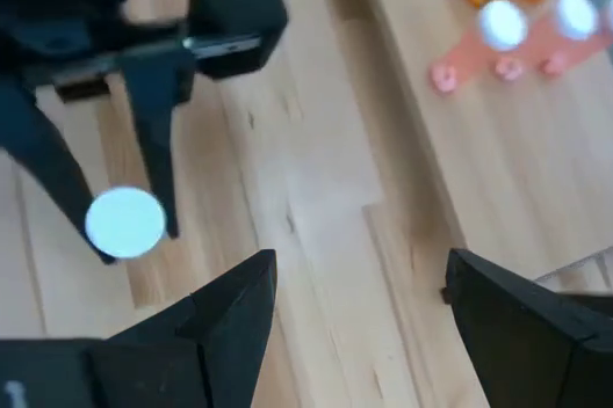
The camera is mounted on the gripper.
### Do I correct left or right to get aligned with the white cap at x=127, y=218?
left

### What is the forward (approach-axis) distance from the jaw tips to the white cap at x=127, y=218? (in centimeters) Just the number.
3.3

